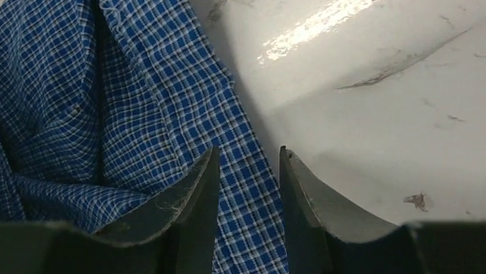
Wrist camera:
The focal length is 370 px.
Moving straight along its axis, the tool tip reaches the level of the blue cloth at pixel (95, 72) after 3 inches.
I need to move sideways to line up with the blue cloth, and the move is 3 inches to the left.
